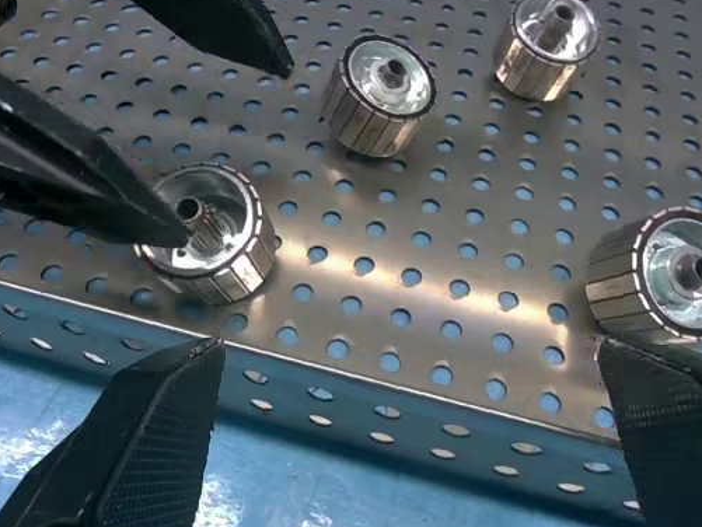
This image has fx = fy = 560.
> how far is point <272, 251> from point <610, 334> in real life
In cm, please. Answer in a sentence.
The segment joining point <610, 334> and point <272, 251> has a length of 11cm.
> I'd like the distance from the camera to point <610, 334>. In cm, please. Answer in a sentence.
Relative to the camera, point <610, 334> sits at a depth of 17cm.
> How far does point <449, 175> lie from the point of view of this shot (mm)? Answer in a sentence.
Relative to the camera, point <449, 175> sits at a depth of 202mm.
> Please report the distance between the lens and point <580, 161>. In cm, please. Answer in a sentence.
In camera coordinates, point <580, 161> has a depth of 21cm.
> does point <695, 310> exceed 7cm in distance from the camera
yes
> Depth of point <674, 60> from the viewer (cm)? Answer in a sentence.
Measured from the camera, point <674, 60> is 26cm away.
